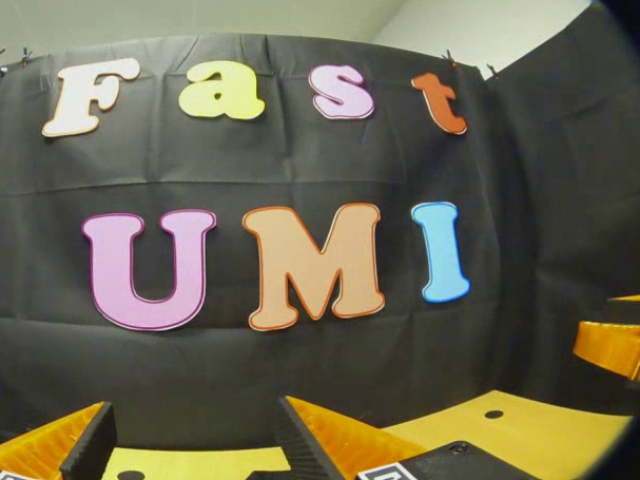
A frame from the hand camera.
Work out how far point 394,168 is from point 398,321.
Options: 5 cm | 42 cm | 21 cm | 11 cm
Answer: 42 cm
Point 141,138 and point 56,235: which is further from the camera?
Options: point 56,235 | point 141,138
Answer: point 141,138
Compute the norm of the vector from point 260,251 to point 56,235.
Options: 47 cm | 12 cm | 24 cm
Answer: 47 cm
How far is point 260,251 from where the picture was taken?
Options: 146 cm | 16 cm | 33 cm | 70 cm
Answer: 70 cm
Determine whether point 202,247 or point 394,168 is closer to the camera.
Options: point 202,247 | point 394,168
Answer: point 202,247
